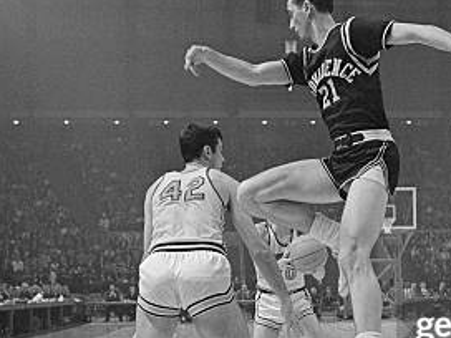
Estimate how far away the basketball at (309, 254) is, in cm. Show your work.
Opposite edges: (285, 254), (328, 254)
True size ≈ 23.9 cm
Size in pixels = 328 − 285 = 43 px
Focal length ≈ 890 px
Distance from the camera = focal length × true size / size in pixels = 890 × 23.9 / 43 = 494.7 cm
